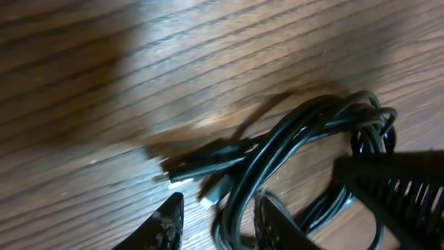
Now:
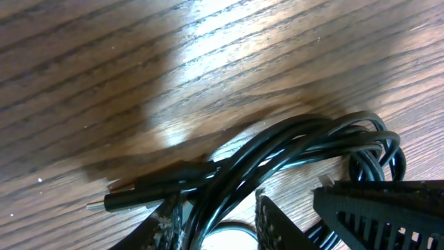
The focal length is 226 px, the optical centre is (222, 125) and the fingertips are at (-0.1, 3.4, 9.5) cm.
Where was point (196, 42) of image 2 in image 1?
[236, 47]
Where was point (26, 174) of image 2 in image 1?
[85, 155]
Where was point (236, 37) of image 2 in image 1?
[266, 45]
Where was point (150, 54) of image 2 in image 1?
[200, 54]
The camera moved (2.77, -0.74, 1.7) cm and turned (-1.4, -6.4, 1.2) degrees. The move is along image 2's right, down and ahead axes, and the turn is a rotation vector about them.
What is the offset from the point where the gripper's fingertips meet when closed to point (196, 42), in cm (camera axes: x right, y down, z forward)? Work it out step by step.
Same point in image 1: (236, 47)
Lens distortion: small
With the camera's turn undone = (236, 47) rotated by (1.4, 6.4, -1.2) degrees = (260, 39)
Parallax in x = 260 - 196 = 64 px
Pixels from centre = 260 - 222 = 38 px
Depth = (focal length * move right - pixels from centre * move ahead) / parallax = (226 * 2.77 - 38 * 1.7) / 64 = (626.02 - 64.6) / 64 = 561.42 / 64 = 8.8 cm
Right of the camera = (x - centre x) * depth / focal length = (196 - 222) * 8.8 / 226 = -1.0 cm
Down from the camera = (y - centre y) * depth / focal length = (42 - 125) * 8.8 / 226 = -3.2 cm
From the fingertips = (right, down, depth) - fingertips = (-1.0, -3.2, 8.8) - (-0.1, 3.4, 9.5) = (-0.9, -6.6, -0.7) cm
Would the fingertips close on that exact spot? no
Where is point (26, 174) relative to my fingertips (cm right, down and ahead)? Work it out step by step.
Same point in image 1: (85, 155)
Lens distortion: small
With the camera's turn undone = (85, 155) rotated by (1.4, 6.4, -1.2) degrees = (118, 150)
Parallax in x = 118 - 26 = 92 px
Pixels from centre = 118 - 222 = -104 px
Depth = (focal length * move right - pixels from centre * move ahead) / parallax = (226 * 2.77 - (-104) * 1.7) / 92 = (626.02 - (-176.8)) / 92 = 802.82 / 92 = 8.7 cm
Right of the camera = (x - centre x) * depth / focal length = (26 - 222) * 8.7 / 226 = -7.5 cm
Down from the camera = (y - centre y) * depth / focal length = (174 - 125) * 8.7 / 226 = 1.9 cm
From the fingertips = (right, down, depth) - fingertips = (-7.5, 1.9, 8.7) - (-0.1, 3.4, 9.5) = (-7.4, -1.5, -0.8) cm
Would the fingertips close on that exact spot? no
